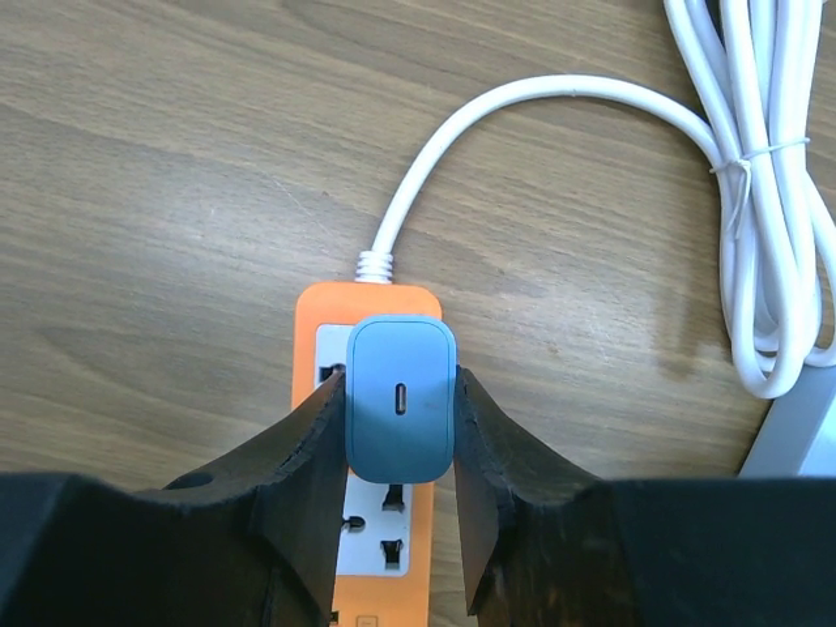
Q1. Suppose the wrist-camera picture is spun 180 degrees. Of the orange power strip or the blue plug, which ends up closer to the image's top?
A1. the orange power strip

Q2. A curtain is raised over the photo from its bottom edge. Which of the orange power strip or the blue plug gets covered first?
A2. the orange power strip

